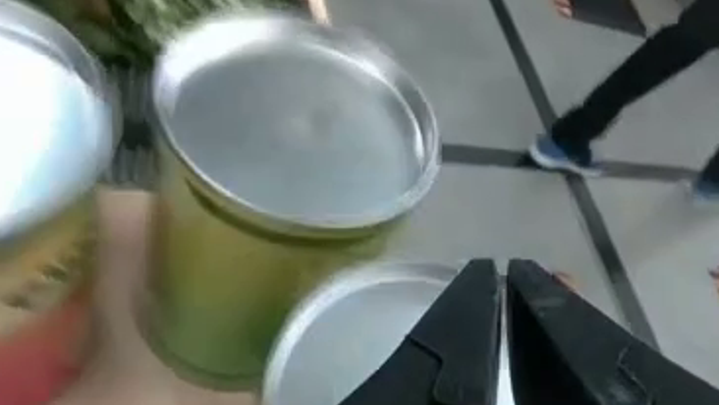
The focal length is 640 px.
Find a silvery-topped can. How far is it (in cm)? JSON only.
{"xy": [297, 152], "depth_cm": 14.7}
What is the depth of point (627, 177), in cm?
202.5
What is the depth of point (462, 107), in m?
1.893
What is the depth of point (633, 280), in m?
1.754
